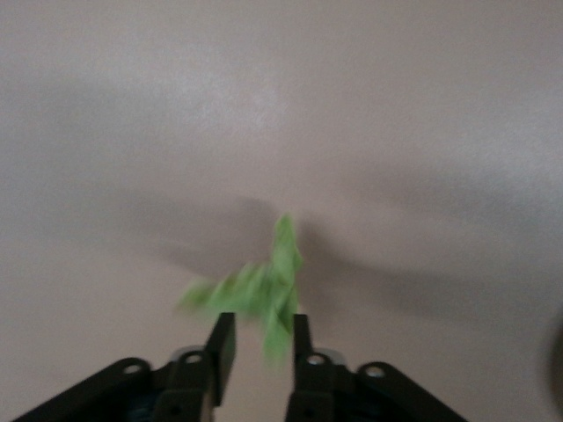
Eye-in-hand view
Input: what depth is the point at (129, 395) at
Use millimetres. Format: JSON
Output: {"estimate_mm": 104}
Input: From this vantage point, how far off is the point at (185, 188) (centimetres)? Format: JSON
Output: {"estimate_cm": 30.1}
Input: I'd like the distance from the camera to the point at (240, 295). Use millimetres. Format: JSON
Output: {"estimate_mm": 217}
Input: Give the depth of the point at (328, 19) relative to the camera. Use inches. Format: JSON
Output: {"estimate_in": 10.1}
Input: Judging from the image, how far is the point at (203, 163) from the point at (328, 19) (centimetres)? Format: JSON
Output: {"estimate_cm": 15.0}
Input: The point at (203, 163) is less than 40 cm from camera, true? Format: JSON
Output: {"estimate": true}
